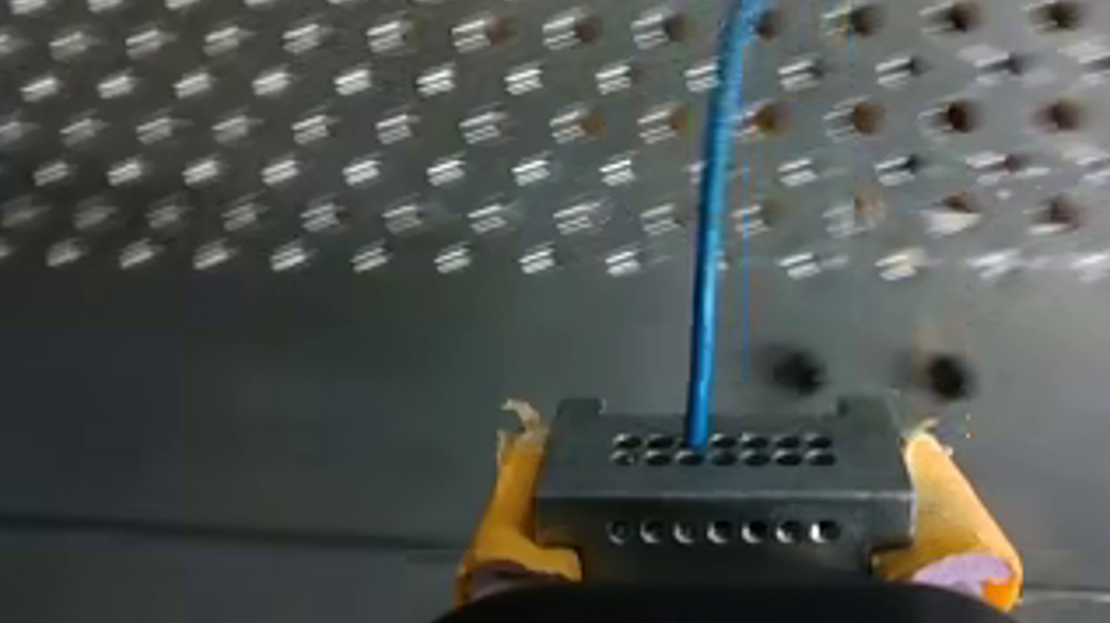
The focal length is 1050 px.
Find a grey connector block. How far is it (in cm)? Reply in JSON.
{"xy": [775, 505], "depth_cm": 11.8}
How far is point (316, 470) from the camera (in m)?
0.252
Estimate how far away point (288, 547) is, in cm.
25.6
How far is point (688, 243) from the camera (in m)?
0.229
